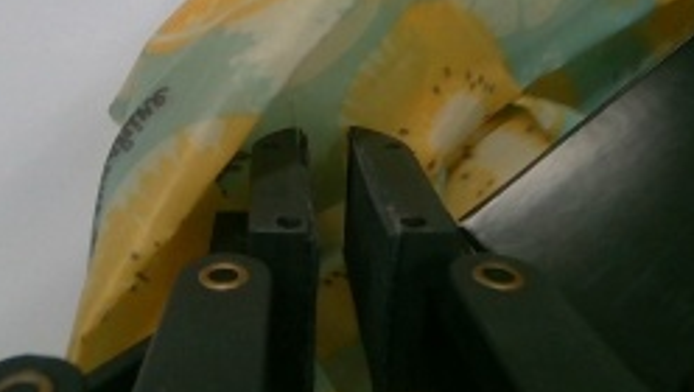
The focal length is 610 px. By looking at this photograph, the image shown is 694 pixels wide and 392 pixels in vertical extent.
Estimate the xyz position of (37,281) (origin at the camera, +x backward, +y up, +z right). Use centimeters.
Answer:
(-14.5, -2.2, -7.7)

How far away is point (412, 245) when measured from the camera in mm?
75

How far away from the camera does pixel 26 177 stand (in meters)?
0.159

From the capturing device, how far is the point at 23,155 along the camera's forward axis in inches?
6.38

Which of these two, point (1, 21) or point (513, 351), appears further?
point (1, 21)

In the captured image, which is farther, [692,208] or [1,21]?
[1,21]

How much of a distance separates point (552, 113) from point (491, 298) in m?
0.059

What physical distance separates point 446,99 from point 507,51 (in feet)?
0.058

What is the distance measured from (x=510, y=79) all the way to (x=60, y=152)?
12.2 centimetres

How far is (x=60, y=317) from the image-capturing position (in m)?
0.141

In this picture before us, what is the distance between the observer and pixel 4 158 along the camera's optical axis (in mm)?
162

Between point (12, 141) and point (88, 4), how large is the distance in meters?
0.056

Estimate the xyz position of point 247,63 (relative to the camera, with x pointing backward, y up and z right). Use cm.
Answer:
(-7.0, 1.6, -1.2)

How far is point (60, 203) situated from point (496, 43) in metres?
0.117

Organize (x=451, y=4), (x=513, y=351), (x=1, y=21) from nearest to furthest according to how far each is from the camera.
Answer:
(x=513, y=351), (x=451, y=4), (x=1, y=21)

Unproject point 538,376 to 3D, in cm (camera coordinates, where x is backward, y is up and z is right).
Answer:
(-5.8, -1.6, 1.7)

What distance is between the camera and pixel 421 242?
2.94 inches

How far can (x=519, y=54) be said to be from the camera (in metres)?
0.113

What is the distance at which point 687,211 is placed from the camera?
0.331 ft

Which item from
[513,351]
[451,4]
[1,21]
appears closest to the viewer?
[513,351]

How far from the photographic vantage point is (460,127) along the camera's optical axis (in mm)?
104
